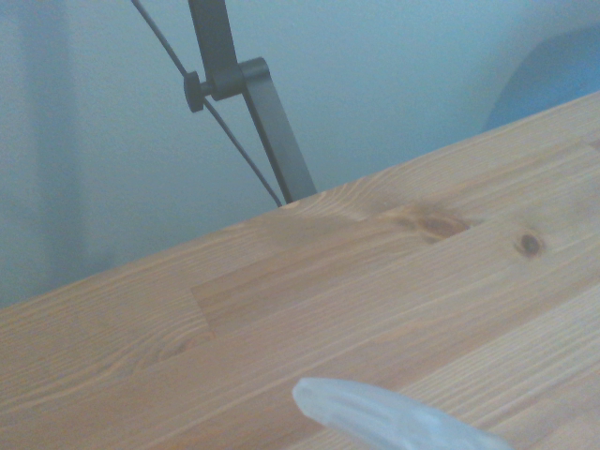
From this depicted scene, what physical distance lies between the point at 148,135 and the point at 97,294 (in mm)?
473

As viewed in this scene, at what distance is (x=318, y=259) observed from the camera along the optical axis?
399 millimetres

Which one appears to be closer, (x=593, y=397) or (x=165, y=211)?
(x=593, y=397)

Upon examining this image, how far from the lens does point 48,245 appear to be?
2.805ft

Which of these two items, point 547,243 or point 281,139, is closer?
point 547,243

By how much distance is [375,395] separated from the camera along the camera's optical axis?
0.319 m

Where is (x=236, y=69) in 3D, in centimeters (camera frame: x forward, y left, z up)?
(55.3, 5.9, 15.8)

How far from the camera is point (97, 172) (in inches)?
31.90

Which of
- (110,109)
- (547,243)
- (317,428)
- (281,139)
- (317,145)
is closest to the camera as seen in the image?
(317,428)

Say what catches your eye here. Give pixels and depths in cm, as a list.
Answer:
- sanitizer (376, 412): 31.0 cm

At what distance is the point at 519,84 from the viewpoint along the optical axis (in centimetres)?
111.1

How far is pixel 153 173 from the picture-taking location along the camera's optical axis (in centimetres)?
85.2

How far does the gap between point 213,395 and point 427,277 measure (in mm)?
162

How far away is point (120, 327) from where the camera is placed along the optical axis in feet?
1.171

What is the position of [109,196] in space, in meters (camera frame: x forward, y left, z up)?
(0.845, 0.279, 0.053)

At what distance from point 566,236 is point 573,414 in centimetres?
14.7

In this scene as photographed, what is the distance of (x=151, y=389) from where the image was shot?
1.069 feet

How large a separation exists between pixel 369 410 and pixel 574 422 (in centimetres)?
11.0
